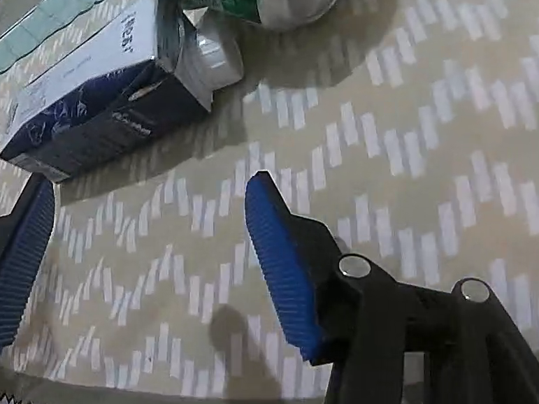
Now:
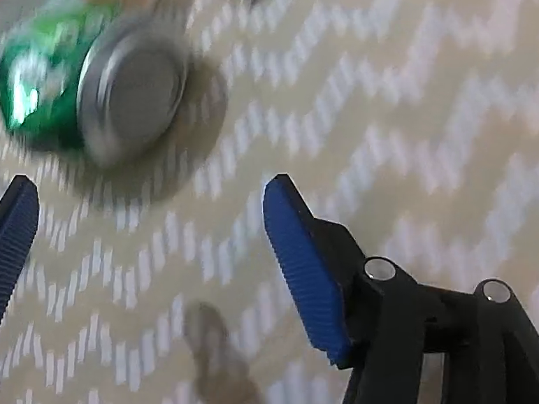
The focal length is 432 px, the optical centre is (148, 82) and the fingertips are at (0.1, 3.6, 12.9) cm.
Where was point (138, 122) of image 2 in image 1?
[304, 0]
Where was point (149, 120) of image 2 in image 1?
[314, 1]
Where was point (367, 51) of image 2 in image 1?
out of view
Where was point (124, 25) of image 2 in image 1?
out of view
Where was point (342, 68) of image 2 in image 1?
out of view
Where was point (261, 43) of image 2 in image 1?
out of view
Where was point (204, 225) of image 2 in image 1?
[386, 116]
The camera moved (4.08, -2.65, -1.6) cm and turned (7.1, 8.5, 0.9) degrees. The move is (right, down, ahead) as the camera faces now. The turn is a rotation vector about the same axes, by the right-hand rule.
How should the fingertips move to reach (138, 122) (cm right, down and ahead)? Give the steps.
Same point in image 1: (304, 0)
Lens distortion: too large to triangulate
Depth ≈ 18.2 cm
Right of the camera = (x - centre x) × depth / focal length = (138 - 148) × 18.2 / 432 = -0.4 cm
Down from the camera = (y - centre y) × depth / focal length = (122 - 82) × 18.2 / 432 = 1.7 cm
Offset = (right, down, depth) - fingertips = (-0.4, 1.7, 18.2) - (0.1, 3.6, 12.9) = (-0.5, -1.9, 5.3) cm
Would the fingertips close on that exact spot? no
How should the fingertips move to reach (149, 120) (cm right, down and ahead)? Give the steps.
Same point in image 1: (314, 1)
Lens distortion: too large to triangulate
Depth ≈ 18.5 cm
Right of the camera = (x - centre x) × depth / focal length = (149 - 148) × 18.5 / 432 = 0.0 cm
Down from the camera = (y - centre y) × depth / focal length = (120 - 82) × 18.5 / 432 = 1.6 cm
Offset = (right, down, depth) - fingertips = (0.0, 1.6, 18.5) - (0.1, 3.6, 12.9) = (-0.1, -2.0, 5.6) cm
Would the fingertips close on that exact spot? no
